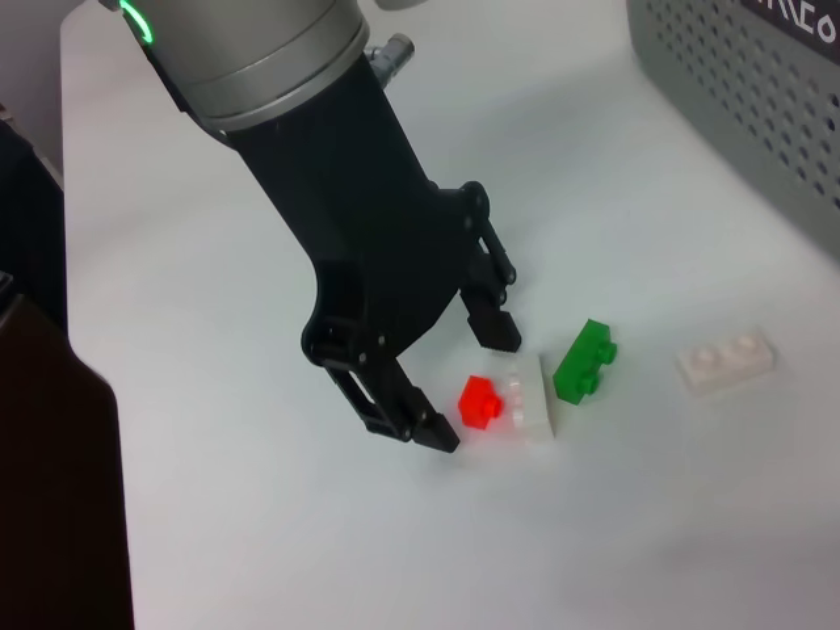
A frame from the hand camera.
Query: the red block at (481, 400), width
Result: 1.8 centimeters
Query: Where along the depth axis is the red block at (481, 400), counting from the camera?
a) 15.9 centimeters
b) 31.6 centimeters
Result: b)
